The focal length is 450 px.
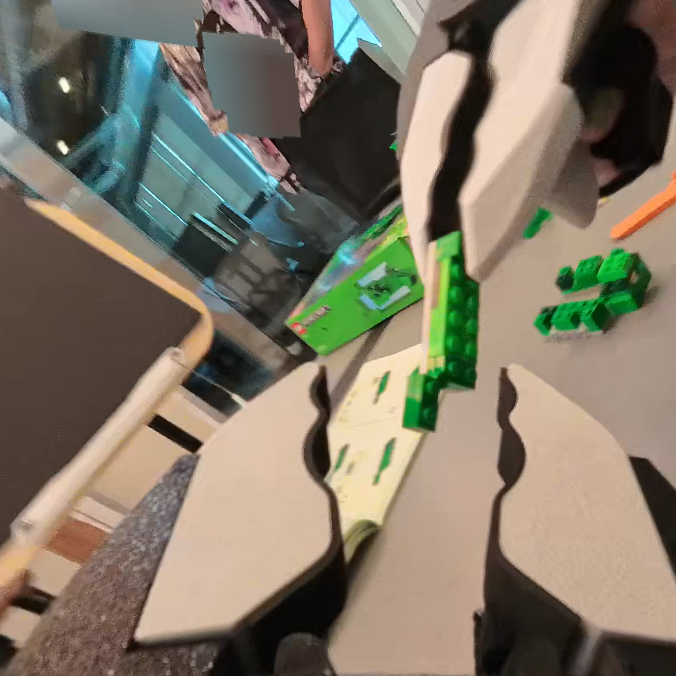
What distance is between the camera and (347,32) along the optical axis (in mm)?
4777

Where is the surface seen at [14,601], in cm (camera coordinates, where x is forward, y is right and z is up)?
(161.6, -105.2, -89.6)

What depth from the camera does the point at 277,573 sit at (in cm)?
6.7

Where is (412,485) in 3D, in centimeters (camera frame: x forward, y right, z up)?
(30.9, 5.6, -10.7)

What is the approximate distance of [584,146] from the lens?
153 millimetres

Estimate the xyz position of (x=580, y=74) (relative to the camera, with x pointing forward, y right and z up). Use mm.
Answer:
(127, 69, 72)

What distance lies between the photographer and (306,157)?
1.481 m

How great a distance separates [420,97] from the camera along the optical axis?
7.32 inches

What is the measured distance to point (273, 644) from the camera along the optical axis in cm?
6.3

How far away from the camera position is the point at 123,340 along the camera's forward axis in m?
0.503

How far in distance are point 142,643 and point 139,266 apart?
20.65 inches

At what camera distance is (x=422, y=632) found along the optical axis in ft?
0.702

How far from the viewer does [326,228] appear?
12.908 ft
